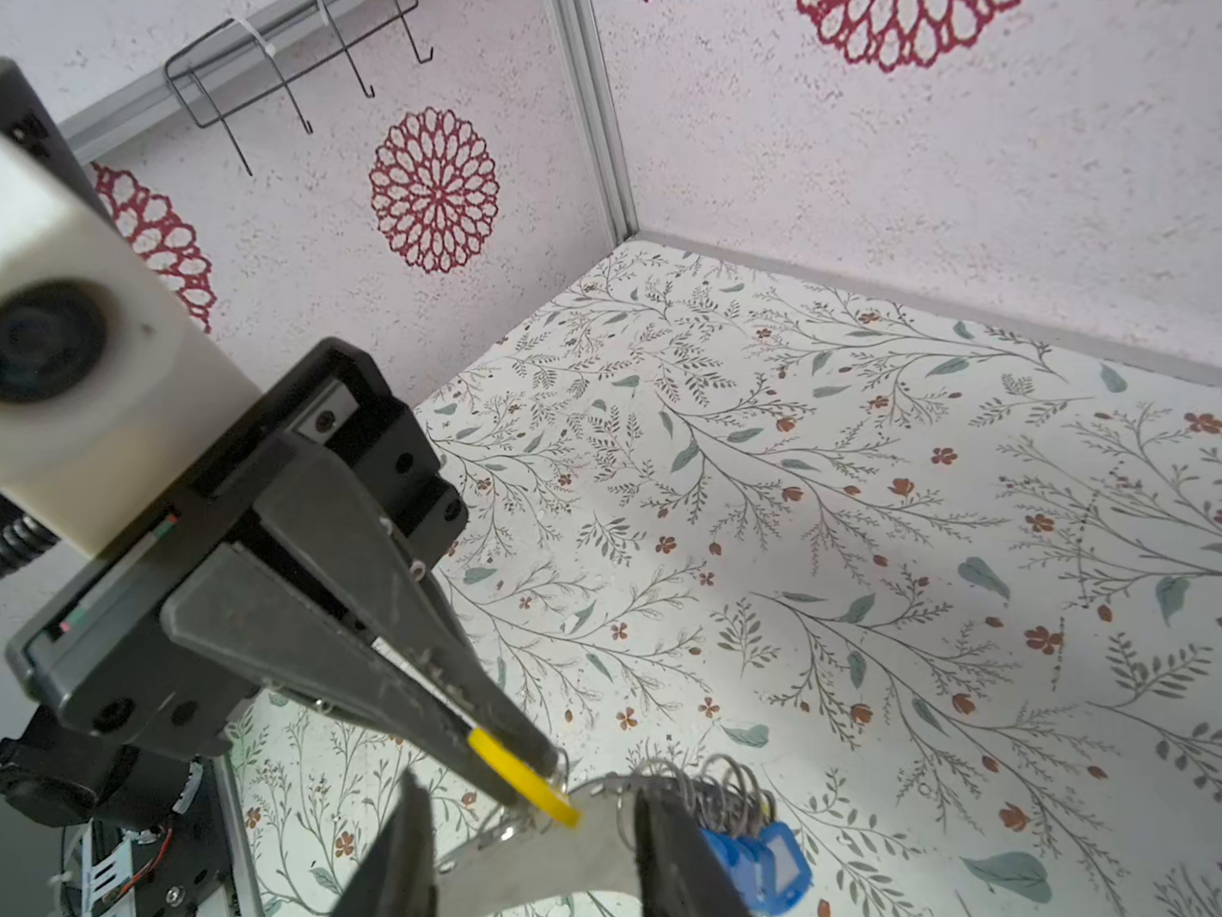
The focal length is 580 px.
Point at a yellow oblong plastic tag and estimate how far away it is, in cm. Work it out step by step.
Pixel: (515, 772)
Opposite edges: (469, 735), (578, 824)
Apparent size = √((578 - 469)² + (824 - 735)²) = 141 px
Actual size ≈ 2.9 cm
Distance from the camera = focal length · actual size / apparent size = 580 · 2.9 / 141 = 11.9 cm
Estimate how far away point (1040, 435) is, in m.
0.41
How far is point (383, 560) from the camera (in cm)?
12.7
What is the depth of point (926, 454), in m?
0.44
